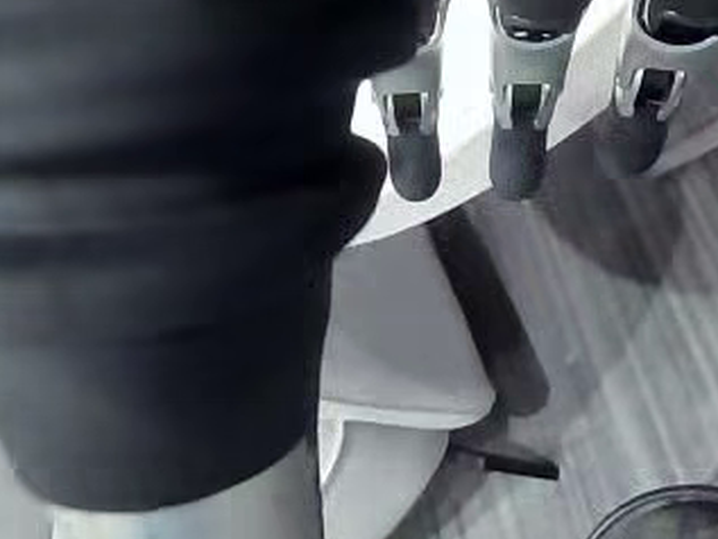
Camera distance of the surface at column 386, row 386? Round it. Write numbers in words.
twenty-six inches

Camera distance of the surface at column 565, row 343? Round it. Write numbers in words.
thirty-two inches

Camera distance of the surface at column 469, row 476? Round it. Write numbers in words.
thirty-six inches

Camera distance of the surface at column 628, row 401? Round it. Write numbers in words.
twenty-nine inches

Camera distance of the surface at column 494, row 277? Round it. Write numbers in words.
thirty-seven inches

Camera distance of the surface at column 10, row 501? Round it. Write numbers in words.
forty inches

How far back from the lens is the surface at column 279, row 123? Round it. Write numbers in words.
two inches

